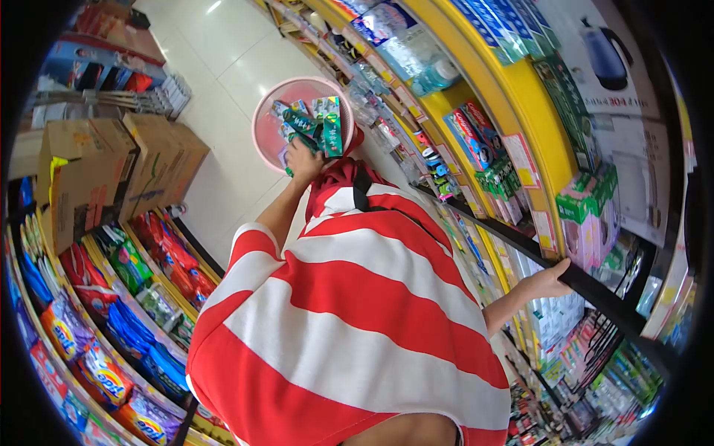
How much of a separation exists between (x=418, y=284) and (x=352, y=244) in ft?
0.258

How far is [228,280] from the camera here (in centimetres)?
17.8

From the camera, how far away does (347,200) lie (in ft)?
1.216

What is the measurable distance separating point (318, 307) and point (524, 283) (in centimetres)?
36.9

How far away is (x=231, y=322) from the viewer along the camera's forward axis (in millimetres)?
124

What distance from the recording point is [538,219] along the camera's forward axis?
295mm

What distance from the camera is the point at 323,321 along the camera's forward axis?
6.02 inches

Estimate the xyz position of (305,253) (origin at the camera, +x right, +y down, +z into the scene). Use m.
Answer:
(-0.050, 0.029, 0.224)

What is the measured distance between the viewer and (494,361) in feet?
0.700

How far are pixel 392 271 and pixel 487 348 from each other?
0.165 meters

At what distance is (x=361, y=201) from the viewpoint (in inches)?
14.07

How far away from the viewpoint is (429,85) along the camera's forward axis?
38.0 cm

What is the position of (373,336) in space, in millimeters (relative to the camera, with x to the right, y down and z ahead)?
(13, 81, 152)

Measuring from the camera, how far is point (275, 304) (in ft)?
0.471

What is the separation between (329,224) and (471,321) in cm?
21.3

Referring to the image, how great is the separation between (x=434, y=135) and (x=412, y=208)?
25.0 centimetres

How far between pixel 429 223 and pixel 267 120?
638 mm

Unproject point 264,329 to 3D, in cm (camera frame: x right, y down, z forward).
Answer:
(-5.8, 6.7, 12.6)

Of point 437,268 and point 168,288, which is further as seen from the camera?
point 168,288
